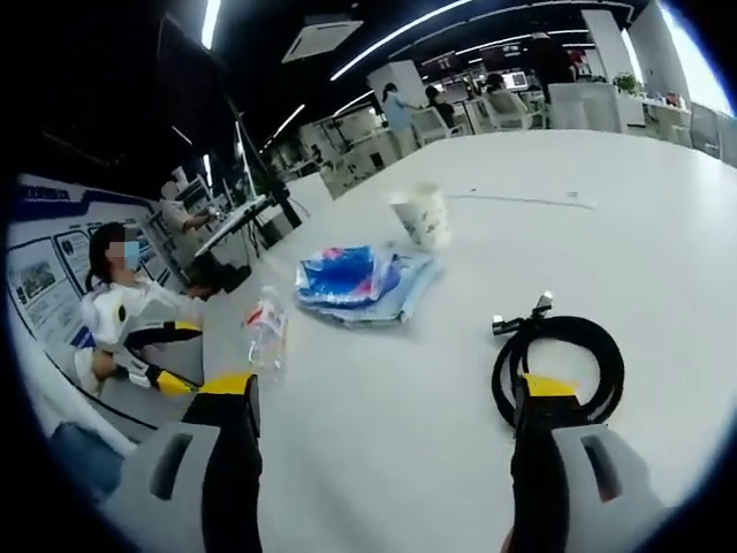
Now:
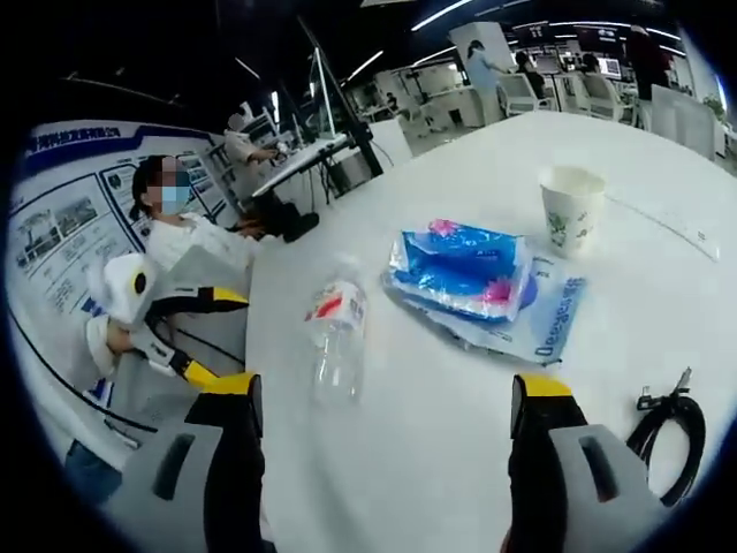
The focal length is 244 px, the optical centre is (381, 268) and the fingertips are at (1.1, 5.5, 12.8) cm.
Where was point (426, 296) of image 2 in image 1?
[320, 300]
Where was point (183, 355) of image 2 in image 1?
[156, 367]
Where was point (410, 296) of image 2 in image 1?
[310, 303]
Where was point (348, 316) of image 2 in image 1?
[267, 320]
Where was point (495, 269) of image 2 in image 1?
[362, 269]
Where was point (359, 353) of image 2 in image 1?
[280, 346]
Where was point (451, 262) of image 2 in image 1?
[335, 273]
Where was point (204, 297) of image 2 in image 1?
[168, 328]
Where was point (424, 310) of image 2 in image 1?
[320, 309]
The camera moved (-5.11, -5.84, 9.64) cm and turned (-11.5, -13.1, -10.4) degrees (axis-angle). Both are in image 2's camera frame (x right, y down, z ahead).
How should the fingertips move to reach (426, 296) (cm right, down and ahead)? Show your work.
Same point in image 1: (320, 300)
Lens distortion: small
With the camera's turn undone = (320, 300) rotated by (11.5, 13.1, 10.4) degrees = (377, 244)
Disparity in y = 244 - 296 = -52 px
Pixels from centre = 244 - 268 = -24 px
Depth = (focal length · move down - pixels from centre · move ahead) / disparity = (244 · (-5.84) - (-24) · 9.64) / (-52) = (-1424.96 - (-231.36)) / (-52) = -1193.6 / (-52) = 23.0 cm
Right of the camera = (x - centre x) · depth / focal length = (426 - 381) · 23.0 / 244 = 4.2 cm
Down from the camera = (y - centre y) · depth / focal length = (296 - 268) · 23.0 / 244 = 2.6 cm
Offset = (right, down, depth) - fingertips = (4.2, 2.6, 23.0) - (1.1, 5.5, 12.8) = (3.1, -2.9, 10.2) cm
Between the fingers? no
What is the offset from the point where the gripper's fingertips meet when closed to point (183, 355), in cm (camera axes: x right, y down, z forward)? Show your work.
Same point in image 1: (156, 367)
Lens distortion: large, but it mostly cancels out here
With the camera's turn undone = (156, 367) rotated by (11.5, 13.1, 10.4) degrees = (242, 274)
Disparity in y = 274 - 355 = -81 px
Pixels from centre = 274 - 268 = 6 px
Depth = (focal length · move down - pixels from centre · move ahead) / disparity = (244 · (-5.84) - 6 · 9.64) / (-81) = (-1424.96 - 57.84) / (-81) = -1482.8 / (-81) = 18.3 cm
Right of the camera ≈ -21.3 cm
Down from the camera ≈ 9.3 cm
Offset = (right, down, depth) - fingertips = (-21.3, 9.3, 18.3) - (1.1, 5.5, 12.8) = (-22.4, 3.8, 5.5) cm
Between the fingers? no
